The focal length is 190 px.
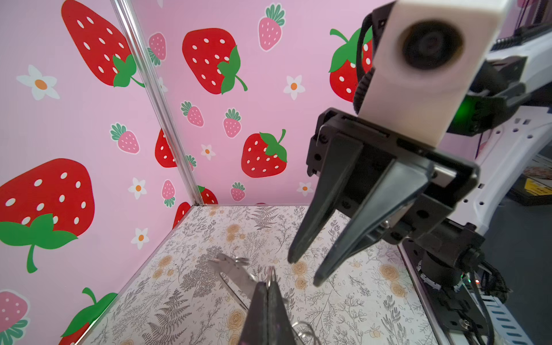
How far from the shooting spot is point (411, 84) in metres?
0.093

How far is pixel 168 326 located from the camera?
427mm

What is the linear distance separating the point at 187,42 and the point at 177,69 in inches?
3.37

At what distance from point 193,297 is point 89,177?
389 mm

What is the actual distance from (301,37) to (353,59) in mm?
148

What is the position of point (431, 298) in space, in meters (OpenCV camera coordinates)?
(0.322, 0.213, 0.375)

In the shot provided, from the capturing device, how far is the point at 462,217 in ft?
1.054

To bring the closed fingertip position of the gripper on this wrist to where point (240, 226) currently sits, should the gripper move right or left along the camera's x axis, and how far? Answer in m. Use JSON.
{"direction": "left", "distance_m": 0.094}

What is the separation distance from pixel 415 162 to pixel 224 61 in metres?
0.620

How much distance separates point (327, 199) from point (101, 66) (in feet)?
2.315

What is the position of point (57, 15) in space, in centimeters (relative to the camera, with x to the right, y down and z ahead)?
(-47.7, -35.4, 43.9)

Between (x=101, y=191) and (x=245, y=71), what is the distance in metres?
0.512

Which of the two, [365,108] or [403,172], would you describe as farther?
[365,108]

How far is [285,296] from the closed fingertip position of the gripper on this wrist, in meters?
0.397

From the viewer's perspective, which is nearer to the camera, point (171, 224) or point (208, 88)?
point (208, 88)

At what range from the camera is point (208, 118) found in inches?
27.22

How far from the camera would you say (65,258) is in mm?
439

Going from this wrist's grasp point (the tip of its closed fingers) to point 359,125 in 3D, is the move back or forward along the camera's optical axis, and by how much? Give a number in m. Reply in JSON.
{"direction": "forward", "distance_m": 0.040}

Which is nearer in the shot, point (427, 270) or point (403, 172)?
point (403, 172)

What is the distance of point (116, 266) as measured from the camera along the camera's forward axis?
1.790 feet

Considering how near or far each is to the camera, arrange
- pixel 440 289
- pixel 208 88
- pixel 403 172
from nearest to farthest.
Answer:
pixel 403 172 → pixel 440 289 → pixel 208 88

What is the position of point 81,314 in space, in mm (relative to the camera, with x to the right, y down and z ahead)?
(-447, 297, 460)

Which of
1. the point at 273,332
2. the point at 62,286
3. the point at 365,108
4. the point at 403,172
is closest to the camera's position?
the point at 273,332

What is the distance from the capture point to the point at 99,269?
0.503 meters

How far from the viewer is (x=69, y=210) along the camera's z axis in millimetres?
452

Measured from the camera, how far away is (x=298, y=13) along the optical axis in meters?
0.491

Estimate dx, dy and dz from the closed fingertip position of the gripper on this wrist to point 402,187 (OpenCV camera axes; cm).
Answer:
(7.5, -4.8, 1.1)
